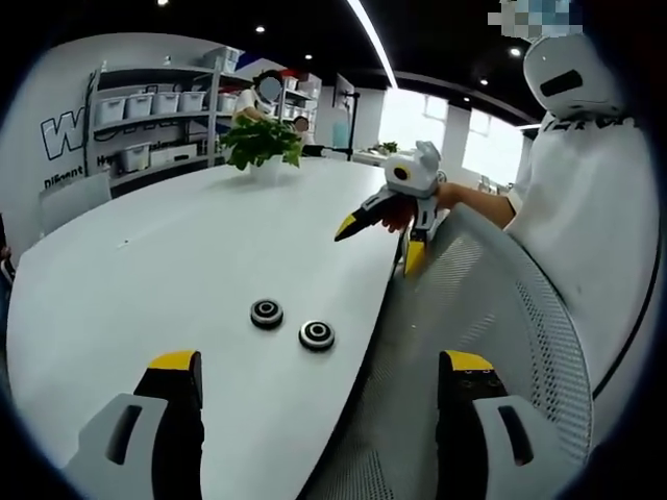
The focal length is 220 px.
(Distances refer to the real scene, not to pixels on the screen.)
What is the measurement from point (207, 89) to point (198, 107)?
424 millimetres

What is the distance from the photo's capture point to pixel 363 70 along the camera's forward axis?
371.9 centimetres

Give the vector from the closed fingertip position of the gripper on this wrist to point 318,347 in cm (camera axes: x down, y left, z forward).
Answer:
(5.4, 1.6, 13.2)

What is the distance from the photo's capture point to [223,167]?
4.025 ft

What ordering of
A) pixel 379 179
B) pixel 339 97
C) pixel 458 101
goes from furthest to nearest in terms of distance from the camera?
1. pixel 458 101
2. pixel 339 97
3. pixel 379 179

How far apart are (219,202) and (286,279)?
0.460 m

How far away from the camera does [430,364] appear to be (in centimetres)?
17.8

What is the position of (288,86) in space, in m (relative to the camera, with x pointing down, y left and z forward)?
(-2.869, 0.702, 2.976)

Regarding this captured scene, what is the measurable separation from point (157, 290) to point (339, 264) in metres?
0.341

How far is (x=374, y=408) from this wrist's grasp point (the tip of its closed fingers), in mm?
136

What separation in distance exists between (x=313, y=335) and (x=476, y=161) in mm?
5683

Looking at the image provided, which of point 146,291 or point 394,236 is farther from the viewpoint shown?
point 394,236

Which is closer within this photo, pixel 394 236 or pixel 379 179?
pixel 394 236

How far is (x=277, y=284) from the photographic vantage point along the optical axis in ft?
1.153

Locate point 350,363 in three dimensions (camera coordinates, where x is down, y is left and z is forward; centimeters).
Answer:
(13.2, -2.6, 24.2)

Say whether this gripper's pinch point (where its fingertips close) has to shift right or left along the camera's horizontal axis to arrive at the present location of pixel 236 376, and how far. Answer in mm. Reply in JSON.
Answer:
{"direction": "left", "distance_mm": 107}

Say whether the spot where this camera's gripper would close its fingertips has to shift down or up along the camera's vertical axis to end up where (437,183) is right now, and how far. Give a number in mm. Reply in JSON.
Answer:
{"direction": "up", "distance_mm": 168}

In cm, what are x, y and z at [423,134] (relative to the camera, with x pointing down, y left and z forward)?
(-284.5, -228.0, 441.2)

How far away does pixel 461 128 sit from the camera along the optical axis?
3.941m

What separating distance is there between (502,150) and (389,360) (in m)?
5.895

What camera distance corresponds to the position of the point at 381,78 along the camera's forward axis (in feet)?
13.553

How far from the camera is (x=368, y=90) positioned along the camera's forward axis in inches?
174.49

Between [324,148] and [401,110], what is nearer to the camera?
[324,148]

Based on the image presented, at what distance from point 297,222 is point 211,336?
1.272 ft

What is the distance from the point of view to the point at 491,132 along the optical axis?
3578 millimetres

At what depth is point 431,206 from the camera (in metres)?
0.303

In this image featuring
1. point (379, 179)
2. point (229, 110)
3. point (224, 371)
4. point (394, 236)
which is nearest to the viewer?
point (224, 371)
